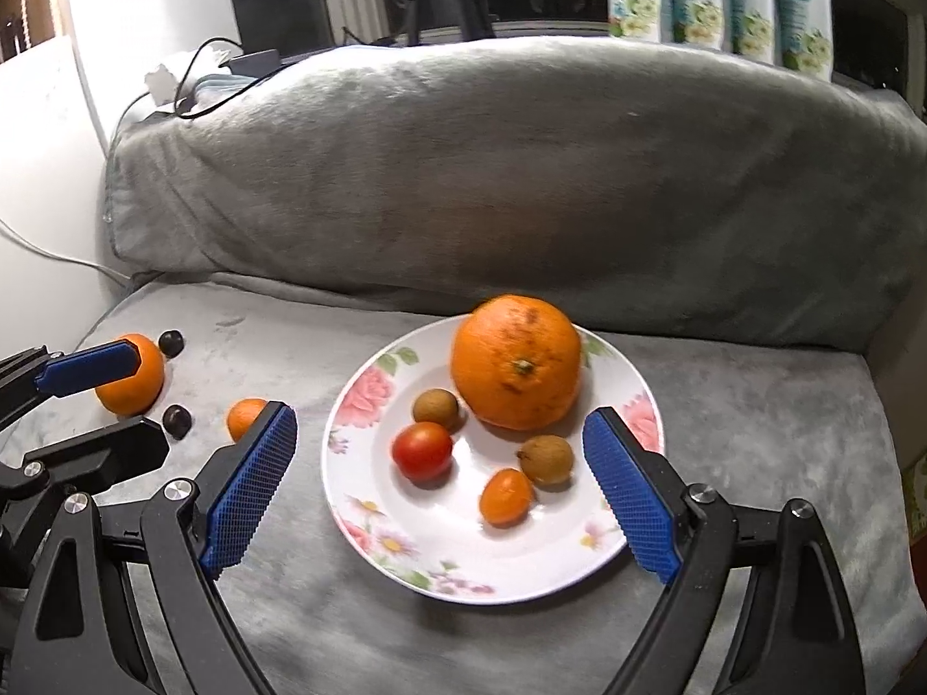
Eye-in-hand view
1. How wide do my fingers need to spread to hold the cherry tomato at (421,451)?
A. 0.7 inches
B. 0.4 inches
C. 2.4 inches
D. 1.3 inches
D.
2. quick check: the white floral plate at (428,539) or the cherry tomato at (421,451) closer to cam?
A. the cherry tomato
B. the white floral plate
B.
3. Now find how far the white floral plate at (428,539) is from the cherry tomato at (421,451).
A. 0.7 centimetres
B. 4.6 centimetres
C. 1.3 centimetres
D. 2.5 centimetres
B.
